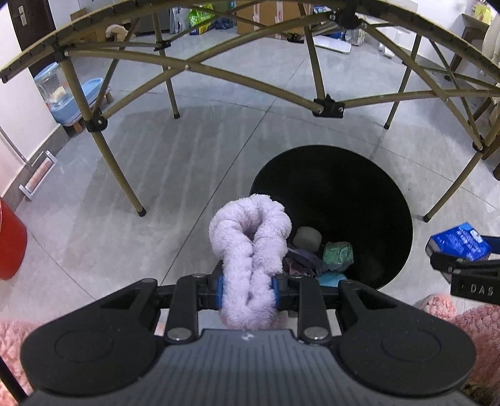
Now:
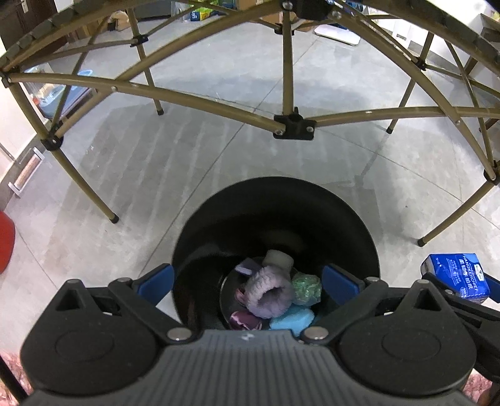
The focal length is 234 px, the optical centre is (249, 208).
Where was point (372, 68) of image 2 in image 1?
[365, 73]
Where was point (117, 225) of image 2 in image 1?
[145, 218]
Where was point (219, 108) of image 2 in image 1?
[276, 90]
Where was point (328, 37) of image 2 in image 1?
[322, 47]
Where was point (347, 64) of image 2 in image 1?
[341, 71]
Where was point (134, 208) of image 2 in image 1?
[162, 201]
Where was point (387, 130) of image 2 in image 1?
[384, 126]
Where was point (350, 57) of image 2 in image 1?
[343, 65]
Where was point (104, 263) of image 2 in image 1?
[134, 254]
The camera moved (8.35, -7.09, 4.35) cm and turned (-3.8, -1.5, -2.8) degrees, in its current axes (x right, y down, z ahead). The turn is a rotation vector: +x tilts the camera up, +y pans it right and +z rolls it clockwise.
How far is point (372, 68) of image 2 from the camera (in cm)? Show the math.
In image 1: (365, 73)
Lens distortion: too large to triangulate
Estimated depth: about 95.7 cm
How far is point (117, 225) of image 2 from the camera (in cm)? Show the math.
In image 1: (145, 218)
Lens distortion: too large to triangulate
Estimated depth: about 54.0 cm
